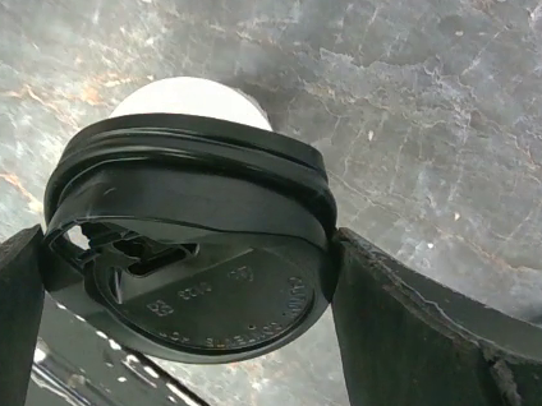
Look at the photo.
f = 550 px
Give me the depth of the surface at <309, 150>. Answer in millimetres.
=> 132 mm.
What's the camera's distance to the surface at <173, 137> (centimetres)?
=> 12.3 cm.
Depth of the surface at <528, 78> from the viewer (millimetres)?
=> 333 mm.
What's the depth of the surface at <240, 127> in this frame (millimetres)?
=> 126 mm.
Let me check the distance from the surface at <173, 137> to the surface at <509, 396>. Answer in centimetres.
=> 8.3 cm.
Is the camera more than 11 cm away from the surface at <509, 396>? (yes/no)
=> No.
